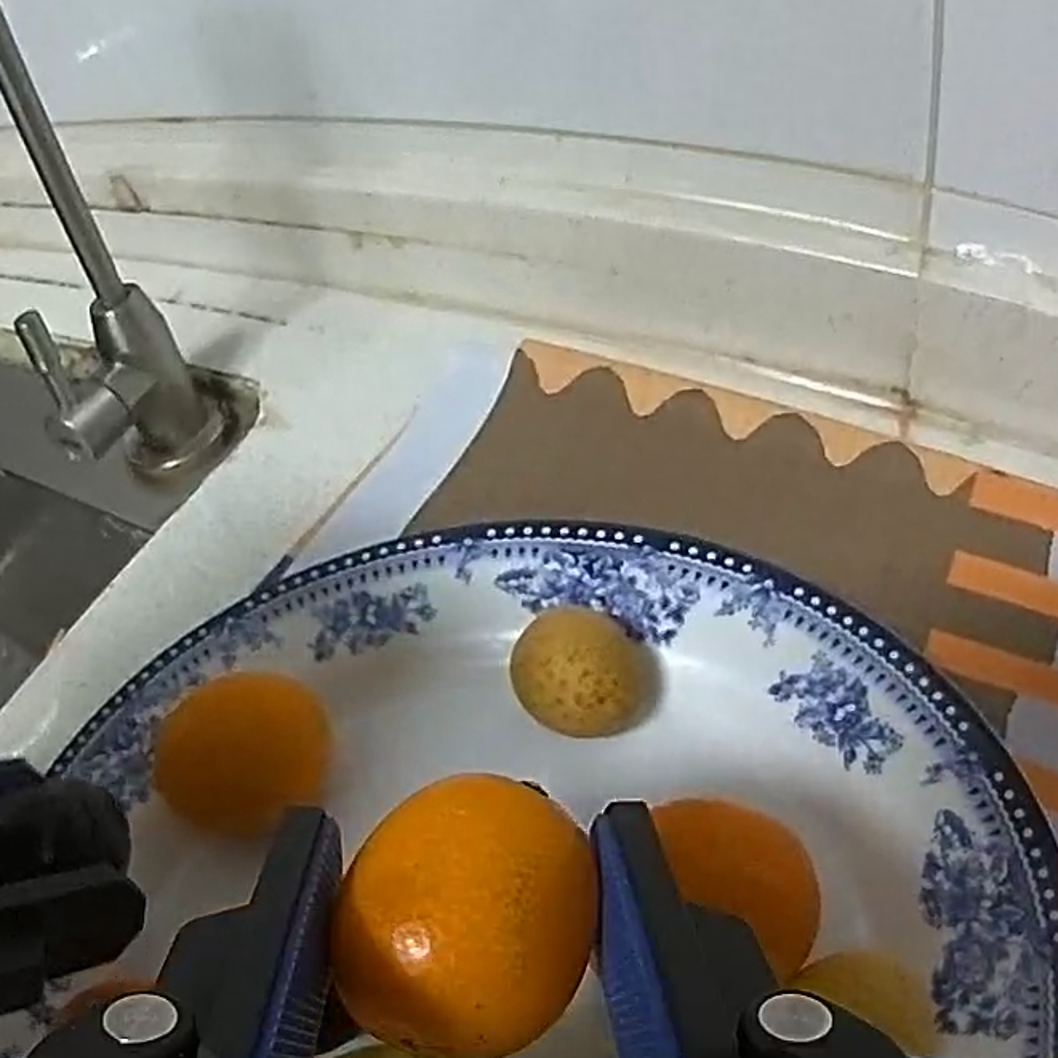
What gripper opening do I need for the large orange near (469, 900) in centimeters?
3.0 centimetres

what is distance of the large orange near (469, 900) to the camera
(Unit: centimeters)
10.3 centimetres

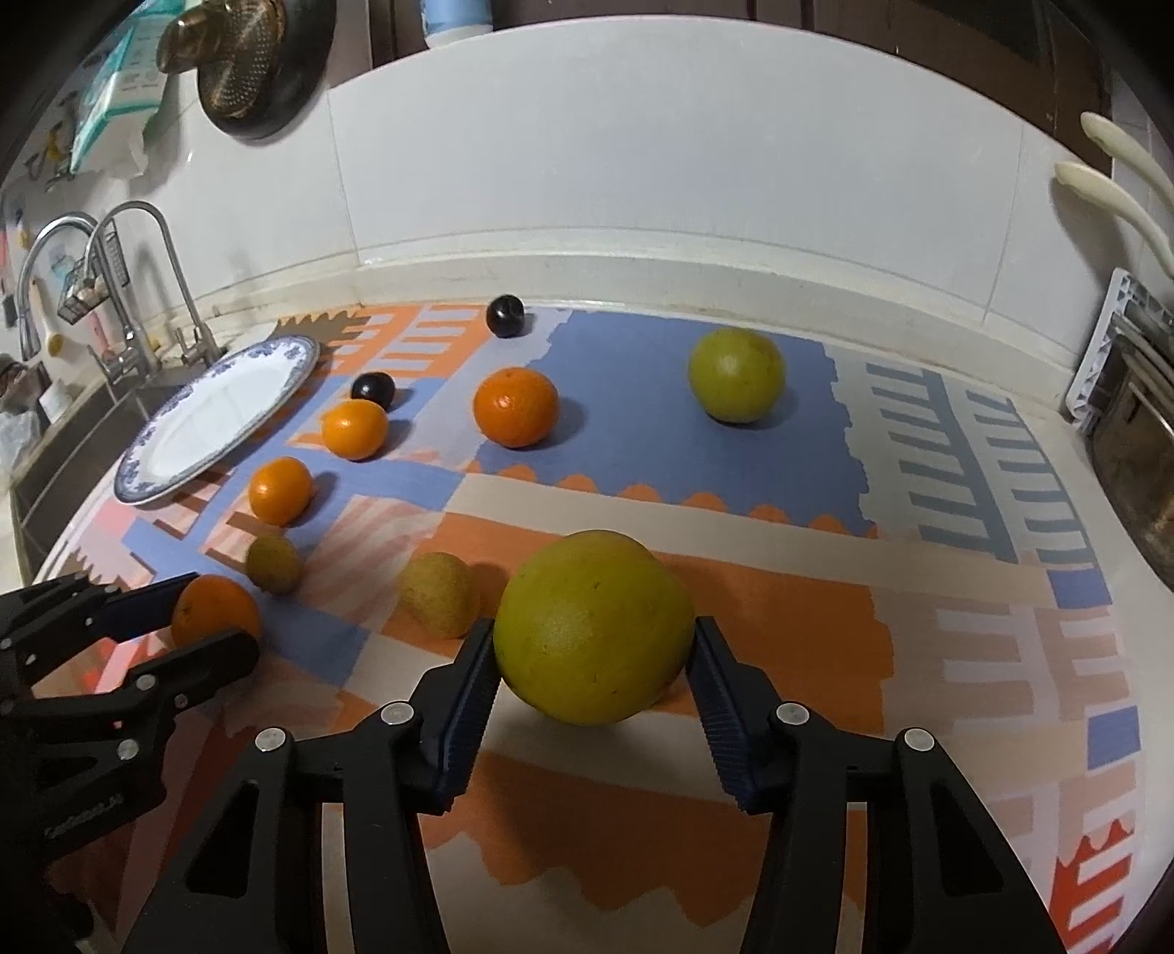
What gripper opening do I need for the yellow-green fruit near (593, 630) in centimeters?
4.3 centimetres

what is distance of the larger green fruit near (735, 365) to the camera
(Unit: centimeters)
19.2 centimetres

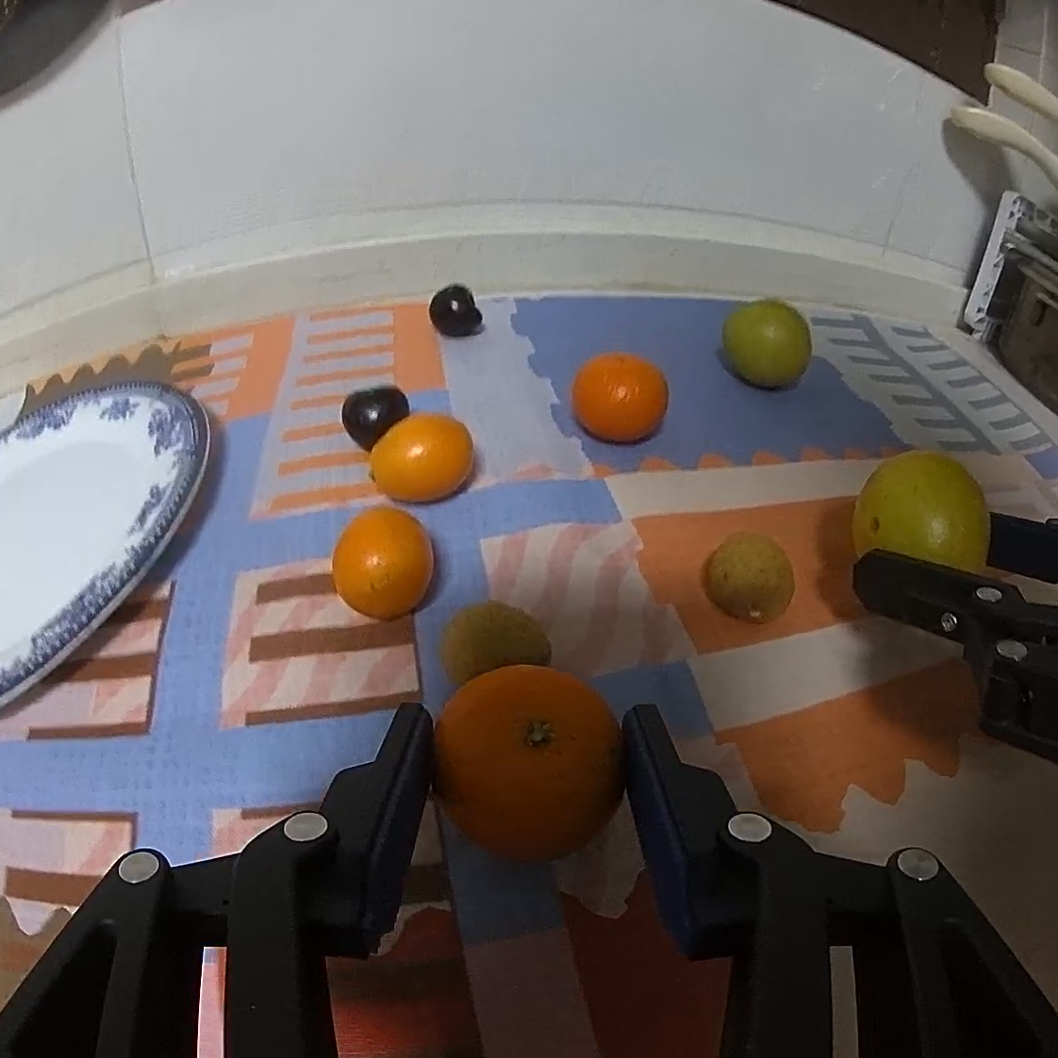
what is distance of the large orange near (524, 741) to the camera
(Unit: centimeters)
10.2 centimetres

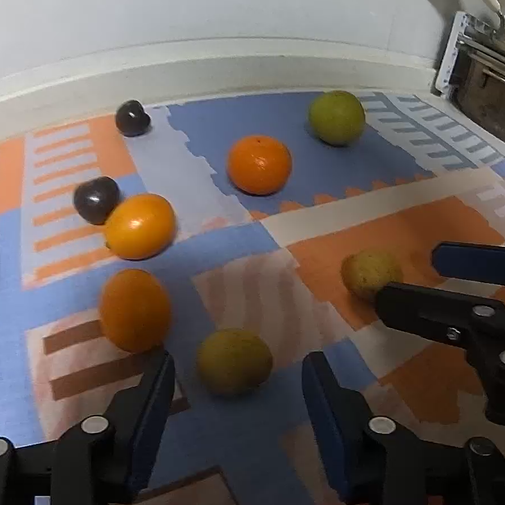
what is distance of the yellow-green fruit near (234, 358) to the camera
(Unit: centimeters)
11.9 centimetres

